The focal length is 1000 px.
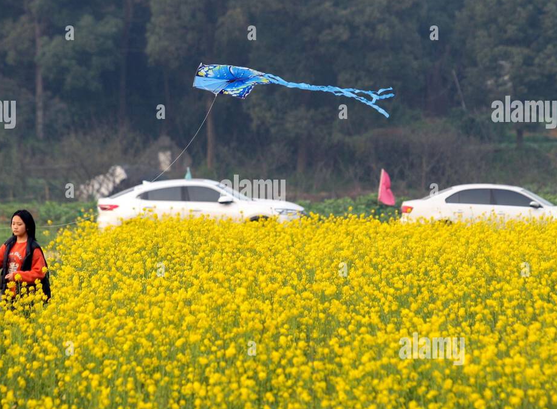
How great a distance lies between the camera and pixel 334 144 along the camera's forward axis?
32.7 metres

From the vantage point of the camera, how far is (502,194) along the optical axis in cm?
1857

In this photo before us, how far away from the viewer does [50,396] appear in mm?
6883

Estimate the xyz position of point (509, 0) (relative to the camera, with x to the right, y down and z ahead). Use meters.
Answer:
(7.71, -6.83, 33.72)

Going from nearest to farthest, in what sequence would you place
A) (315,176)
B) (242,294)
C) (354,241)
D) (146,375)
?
(146,375) → (242,294) → (354,241) → (315,176)

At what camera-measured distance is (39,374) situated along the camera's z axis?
289 inches

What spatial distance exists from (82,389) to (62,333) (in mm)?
1335

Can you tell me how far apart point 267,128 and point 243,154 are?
1.25 metres

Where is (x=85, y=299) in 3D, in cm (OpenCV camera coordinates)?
(-176, 86, 904)

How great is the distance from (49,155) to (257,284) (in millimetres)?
23892

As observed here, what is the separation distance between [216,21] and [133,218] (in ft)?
57.5

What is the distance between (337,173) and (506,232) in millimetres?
18984

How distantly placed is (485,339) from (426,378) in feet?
1.82

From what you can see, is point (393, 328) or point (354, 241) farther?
point (354, 241)

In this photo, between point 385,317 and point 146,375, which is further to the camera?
point 385,317

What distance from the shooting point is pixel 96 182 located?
28684 millimetres

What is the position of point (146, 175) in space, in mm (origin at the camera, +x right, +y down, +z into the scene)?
(-3835, -853, 28880)

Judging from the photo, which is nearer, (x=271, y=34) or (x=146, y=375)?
(x=146, y=375)

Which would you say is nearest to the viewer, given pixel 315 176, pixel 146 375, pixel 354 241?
pixel 146 375

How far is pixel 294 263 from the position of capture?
451 inches

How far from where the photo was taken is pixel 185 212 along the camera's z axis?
1748cm

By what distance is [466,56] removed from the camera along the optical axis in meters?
36.6

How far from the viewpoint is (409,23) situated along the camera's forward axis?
34.0 m
